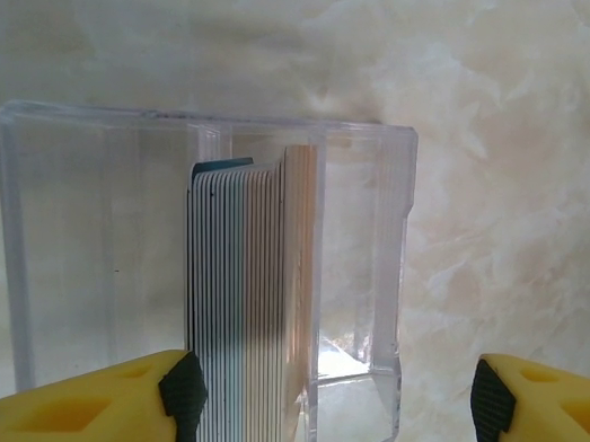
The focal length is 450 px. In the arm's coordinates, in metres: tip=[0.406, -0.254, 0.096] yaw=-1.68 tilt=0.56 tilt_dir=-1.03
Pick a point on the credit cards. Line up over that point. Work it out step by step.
Credit cards: at (249, 320)
Going straight down, the gripper lands at: (240, 279)
Error right in the image ≈ -0.015 m (measured in the arm's xy plane; from this camera angle, the point appears right of the landing spot)
Error up in the image ≈ 0.011 m (measured in the arm's xy plane; from this camera angle, the point appears below the landing spot)
Image right, in the arm's axes = (cos(yaw), sin(yaw)) = (cos(-1.68), sin(-1.68)) = (-0.109, -0.994)
Image up, in the arm's axes = (-sin(yaw), cos(yaw)) = (0.994, -0.109)
Move = error right × image right + error up × image up = -0.015 × (-0.109, -0.994) + 0.011 × (0.994, -0.109) = (0.013, 0.014) m
Target = tip + move = (0.406, -0.254) + (0.013, 0.014) = (0.419, -0.240) m
Length of the move = √(0.013² + 0.014²) = 0.019 m
Lined up before the move (within 0.02 m)? 0.019 < 0.02, so yes
